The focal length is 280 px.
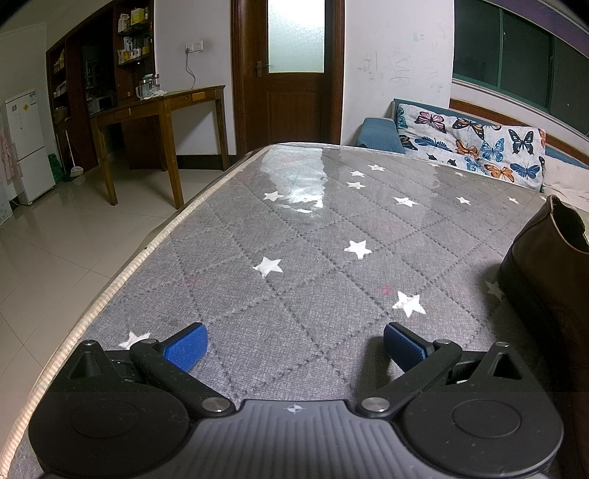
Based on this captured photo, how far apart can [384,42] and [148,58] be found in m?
2.140

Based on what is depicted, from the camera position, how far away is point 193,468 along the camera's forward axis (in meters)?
0.037

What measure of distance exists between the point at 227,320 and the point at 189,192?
1.981m

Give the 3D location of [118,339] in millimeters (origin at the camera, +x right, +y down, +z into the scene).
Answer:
(-115, 53, 144)

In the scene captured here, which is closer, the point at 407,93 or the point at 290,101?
the point at 407,93

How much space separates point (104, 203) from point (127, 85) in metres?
1.369

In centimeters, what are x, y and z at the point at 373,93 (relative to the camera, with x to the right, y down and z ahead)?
(54.4, -115.1, 161.6)

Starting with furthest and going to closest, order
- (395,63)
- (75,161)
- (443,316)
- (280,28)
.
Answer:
(75,161) → (280,28) → (395,63) → (443,316)

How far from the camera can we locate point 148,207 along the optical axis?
1738 millimetres

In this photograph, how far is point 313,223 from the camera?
25.5 cm

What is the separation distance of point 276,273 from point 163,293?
8.5 cm

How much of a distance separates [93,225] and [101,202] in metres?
0.417

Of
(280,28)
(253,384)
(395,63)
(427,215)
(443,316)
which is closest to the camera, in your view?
(253,384)

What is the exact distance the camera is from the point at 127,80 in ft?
6.578

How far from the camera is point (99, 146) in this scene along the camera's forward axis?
1462mm

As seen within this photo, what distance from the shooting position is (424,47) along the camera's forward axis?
1.298 metres

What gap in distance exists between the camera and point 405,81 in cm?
149.5

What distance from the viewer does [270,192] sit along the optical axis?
311 millimetres

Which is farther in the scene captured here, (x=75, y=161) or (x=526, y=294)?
(x=75, y=161)

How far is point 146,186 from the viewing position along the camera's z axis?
2056 millimetres

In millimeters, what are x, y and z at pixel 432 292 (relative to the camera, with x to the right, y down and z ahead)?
(99, 25, 181)

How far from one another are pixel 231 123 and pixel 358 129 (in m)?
1.018

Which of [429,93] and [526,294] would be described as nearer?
[526,294]
